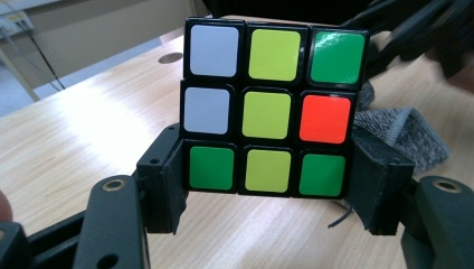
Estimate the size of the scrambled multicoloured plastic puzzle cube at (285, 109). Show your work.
Physical span ≈ 5.9 cm
Opposite edges: (180, 103), (353, 114)
Span in pixels = √((353 − 180)² + (114 − 103)²) = 173 px
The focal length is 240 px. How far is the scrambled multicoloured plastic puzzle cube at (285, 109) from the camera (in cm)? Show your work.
Distance = focal length × physical span / span in pixels = 240 × 5.9 / 173 = 8.2 cm
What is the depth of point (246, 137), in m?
0.086
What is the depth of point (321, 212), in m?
0.182
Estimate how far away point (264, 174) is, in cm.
8.6
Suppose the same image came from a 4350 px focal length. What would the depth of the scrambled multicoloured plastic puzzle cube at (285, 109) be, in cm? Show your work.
Distance = focal length × physical span / span in pixels = 4350 × 5.9 / 173 = 148.4 cm
